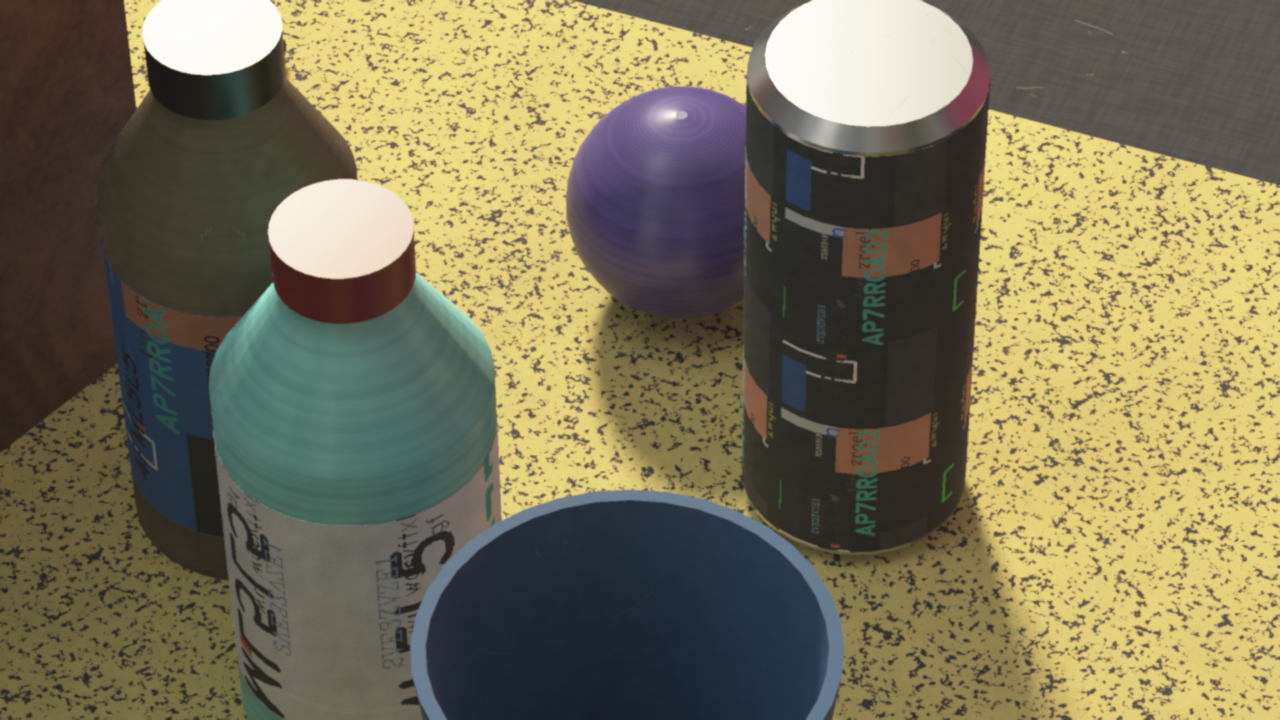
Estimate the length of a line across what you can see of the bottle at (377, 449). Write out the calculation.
Actual size ≈ 6.0 cm
Opposite edges: (216, 458), (498, 443)
Size in the image = √((498 - 216)² + (458 - 443)²) = 282 px
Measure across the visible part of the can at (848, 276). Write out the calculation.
Actual size ≈ 5.2 cm
Opposite edges: (744, 275), (977, 278)
Size in the image = √((977 - 744)² + (278 - 275)²) = 233 px
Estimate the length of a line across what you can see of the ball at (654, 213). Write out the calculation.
Actual size ≈ 5.5 cm
Opposite edges: (654, 315), (656, 89)
Size in the image = √((656 - 654)² + (315 - 89)²) = 226 px
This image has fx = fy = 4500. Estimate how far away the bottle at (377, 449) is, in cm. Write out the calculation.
Distance from the camera = focal length · actual size / size in the image = 4500 · 6.0 / 282 = 95.7 cm
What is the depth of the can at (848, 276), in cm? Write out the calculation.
Distance from the camera = focal length · actual size / size in the image = 4500 · 5.2 / 233 = 100.4 cm
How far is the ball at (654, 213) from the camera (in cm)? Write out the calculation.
Distance from the camera = focal length · actual size / size in the image = 4500 · 5.5 / 226 = 109.5 cm
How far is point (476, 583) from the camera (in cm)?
90.9
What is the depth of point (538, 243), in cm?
113.2
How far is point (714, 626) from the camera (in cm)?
92.9
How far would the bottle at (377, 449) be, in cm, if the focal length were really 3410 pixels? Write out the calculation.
Distance from the camera = focal length · actual size / size in the image = 3410 · 6.0 / 282 = 72.6 cm
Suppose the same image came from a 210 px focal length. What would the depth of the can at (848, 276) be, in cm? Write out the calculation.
Distance from the camera = focal length · actual size / size in the image = 210 · 5.2 / 233 = 4.7 cm
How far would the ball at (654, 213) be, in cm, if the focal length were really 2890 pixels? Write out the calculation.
Distance from the camera = focal length · actual size / size in the image = 2890 · 5.5 / 226 = 70.3 cm
